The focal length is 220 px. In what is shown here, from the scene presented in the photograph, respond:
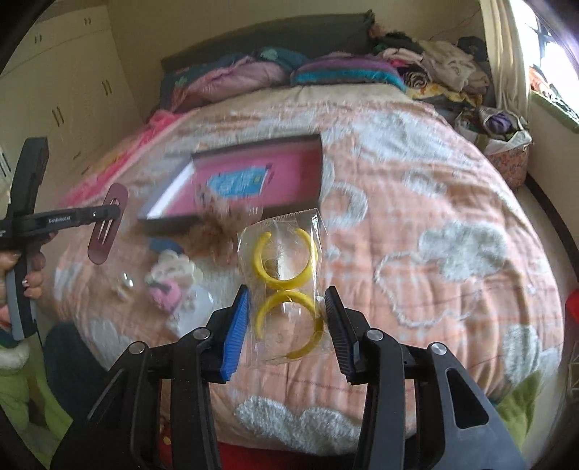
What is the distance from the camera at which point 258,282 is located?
4.67 inches

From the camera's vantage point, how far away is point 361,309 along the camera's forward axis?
19.5 cm

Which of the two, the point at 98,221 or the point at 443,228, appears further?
the point at 443,228

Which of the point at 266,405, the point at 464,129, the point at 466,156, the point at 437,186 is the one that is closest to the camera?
the point at 266,405

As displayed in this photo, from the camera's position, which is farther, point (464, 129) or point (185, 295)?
point (464, 129)

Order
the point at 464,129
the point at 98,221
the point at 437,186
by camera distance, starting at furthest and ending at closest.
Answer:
the point at 464,129
the point at 437,186
the point at 98,221

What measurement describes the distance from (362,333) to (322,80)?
4.162 feet

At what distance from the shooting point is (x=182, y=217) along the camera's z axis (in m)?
0.286

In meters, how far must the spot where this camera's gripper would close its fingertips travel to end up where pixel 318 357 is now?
0.088

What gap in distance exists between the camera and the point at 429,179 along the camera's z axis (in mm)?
299

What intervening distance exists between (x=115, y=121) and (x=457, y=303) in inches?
124.93

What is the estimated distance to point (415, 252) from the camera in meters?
0.223

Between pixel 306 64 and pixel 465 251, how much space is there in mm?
1282

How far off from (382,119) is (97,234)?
67.2 centimetres

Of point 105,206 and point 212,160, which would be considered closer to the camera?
point 105,206

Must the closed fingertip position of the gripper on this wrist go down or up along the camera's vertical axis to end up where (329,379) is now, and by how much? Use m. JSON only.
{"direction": "down", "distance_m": 0.087}

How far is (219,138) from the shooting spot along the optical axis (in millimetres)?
579

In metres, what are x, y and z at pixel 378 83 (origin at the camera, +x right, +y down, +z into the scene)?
(0.482, -0.820, 0.904)

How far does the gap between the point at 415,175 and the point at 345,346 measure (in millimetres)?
332

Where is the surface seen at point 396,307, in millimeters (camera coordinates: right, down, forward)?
(104, 68, 189)

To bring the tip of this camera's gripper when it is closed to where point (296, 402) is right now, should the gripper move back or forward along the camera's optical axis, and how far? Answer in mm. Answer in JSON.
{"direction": "forward", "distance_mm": 27}

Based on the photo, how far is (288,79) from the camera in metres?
1.124

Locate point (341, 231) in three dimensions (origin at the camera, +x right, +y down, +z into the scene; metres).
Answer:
(0.063, -0.006, 0.261)

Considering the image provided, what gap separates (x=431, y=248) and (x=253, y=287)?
21.4cm

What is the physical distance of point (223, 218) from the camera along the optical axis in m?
0.251

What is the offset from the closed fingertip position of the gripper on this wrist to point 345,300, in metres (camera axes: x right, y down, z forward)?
(0.054, 0.025, 0.075)

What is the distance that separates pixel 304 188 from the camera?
33.3 centimetres
